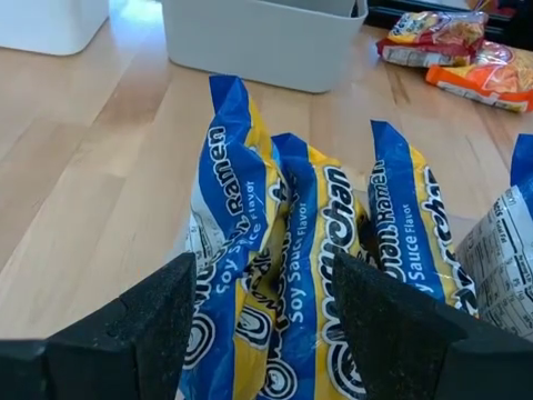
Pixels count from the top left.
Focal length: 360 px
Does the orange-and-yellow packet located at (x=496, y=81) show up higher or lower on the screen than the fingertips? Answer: higher
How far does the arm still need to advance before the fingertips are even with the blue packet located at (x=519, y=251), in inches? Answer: 1.4 in
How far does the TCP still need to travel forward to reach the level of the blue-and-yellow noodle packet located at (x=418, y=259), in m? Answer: 0.025 m
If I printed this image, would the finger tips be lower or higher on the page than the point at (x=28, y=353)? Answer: higher
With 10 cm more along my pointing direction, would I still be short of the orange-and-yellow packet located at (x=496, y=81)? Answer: yes
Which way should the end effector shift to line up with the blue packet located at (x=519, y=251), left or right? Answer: right
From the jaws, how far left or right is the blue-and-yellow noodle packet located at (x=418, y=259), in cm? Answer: right by 6.2 cm
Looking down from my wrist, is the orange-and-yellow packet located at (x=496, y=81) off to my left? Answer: no
